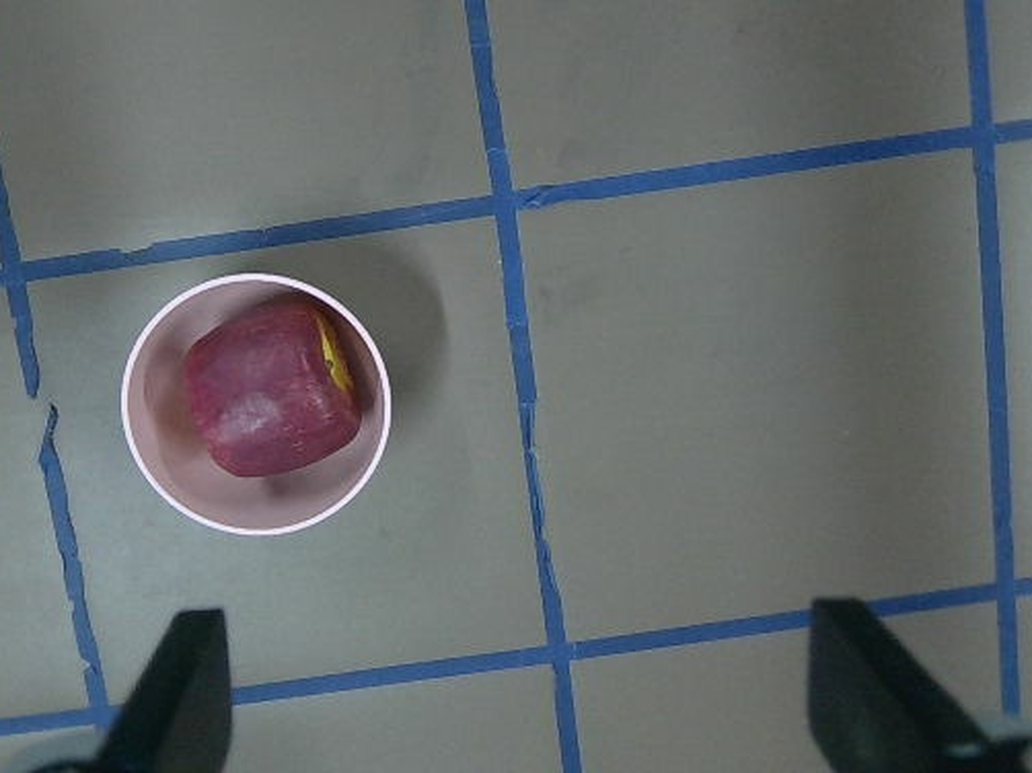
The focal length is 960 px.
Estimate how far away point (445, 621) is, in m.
0.495
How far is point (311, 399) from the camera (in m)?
0.407
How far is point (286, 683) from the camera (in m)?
0.499
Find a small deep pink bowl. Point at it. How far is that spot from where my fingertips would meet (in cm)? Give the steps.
Where the fingertips would meet: pixel (513, 626), depth ≈ 16.0 cm
Small deep pink bowl: pixel (280, 504), depth ≈ 43.9 cm
Ahead = object depth - fingertip depth = 43.9 - 16.0 = 27.9 cm
Right of the fingertips ≈ -8.6 cm
Down from the fingertips ≈ 4.4 cm
Straight-line distance = √(ahead² + right² + down²) = √(27.9² + (-8.6)² + 4.4²) = 29.5 cm
